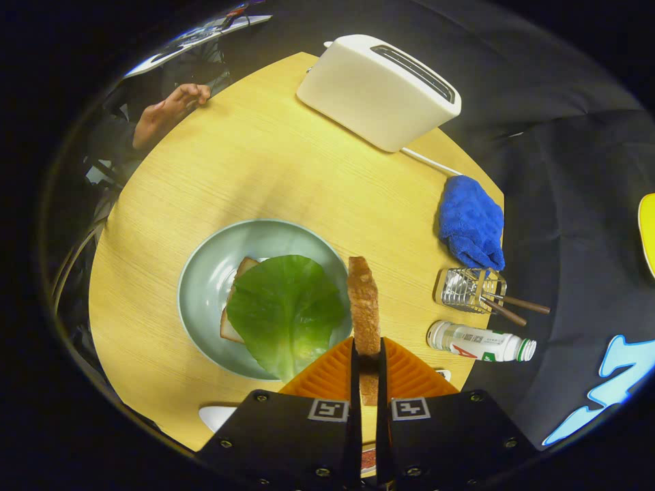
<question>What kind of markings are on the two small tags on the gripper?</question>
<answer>Black-and-white square patterns</answer>
<question>is point 293,127 closer than 20 cm to the camera
Reply YES or NO.</question>
<answer>NO</answer>
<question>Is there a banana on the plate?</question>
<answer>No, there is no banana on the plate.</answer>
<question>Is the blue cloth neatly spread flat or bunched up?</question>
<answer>Bunched up</answer>
<question>Let me know the depth of the plastic bottle near 482,341. Measure in cm. Number only.</question>
<answer>22.9</answer>
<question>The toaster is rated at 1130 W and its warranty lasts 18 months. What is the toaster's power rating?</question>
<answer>1130 W</answer>
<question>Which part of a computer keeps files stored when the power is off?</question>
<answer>The storage drive</answer>
